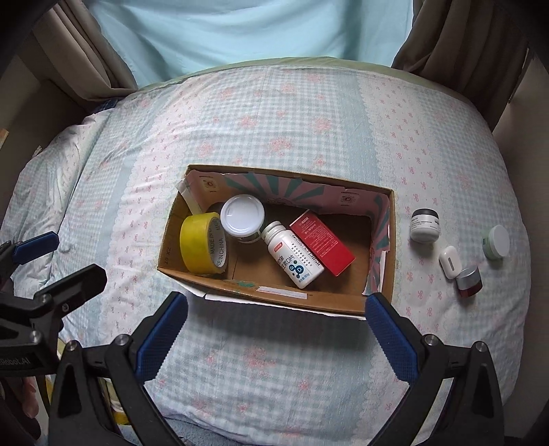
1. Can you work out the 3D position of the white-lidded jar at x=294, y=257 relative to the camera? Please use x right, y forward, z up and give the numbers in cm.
[2.9, 29.7, -3.4]
